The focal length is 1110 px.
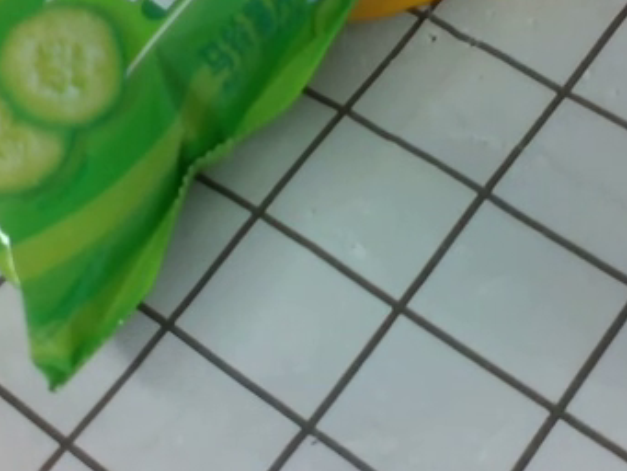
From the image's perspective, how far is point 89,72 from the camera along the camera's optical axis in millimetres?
276

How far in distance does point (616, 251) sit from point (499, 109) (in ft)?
0.17

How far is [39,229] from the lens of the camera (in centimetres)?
26.8

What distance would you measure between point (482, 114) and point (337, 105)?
0.04 m

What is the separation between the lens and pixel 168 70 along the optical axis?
0.918 ft

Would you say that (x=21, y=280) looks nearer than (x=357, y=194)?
Yes

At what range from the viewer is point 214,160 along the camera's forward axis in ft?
1.05

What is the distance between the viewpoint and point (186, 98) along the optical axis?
0.28m

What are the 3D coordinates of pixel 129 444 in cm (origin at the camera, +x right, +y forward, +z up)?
(-4.7, 28.8, -5.4)

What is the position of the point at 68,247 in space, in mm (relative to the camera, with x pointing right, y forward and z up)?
(-59, 269, -3)

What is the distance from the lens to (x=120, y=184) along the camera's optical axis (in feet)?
0.90

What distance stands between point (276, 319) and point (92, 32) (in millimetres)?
87

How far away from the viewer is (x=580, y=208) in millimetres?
300

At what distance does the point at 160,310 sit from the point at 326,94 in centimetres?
7.9

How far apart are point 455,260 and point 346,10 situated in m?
0.07

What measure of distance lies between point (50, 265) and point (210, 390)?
0.05m

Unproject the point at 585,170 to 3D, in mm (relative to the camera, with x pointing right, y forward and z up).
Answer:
(74, 304, 18)

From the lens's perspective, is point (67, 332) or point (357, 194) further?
point (357, 194)

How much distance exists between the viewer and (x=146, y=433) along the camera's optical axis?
0.29 meters

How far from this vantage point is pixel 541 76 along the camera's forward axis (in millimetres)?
319

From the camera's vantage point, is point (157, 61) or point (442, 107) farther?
point (442, 107)
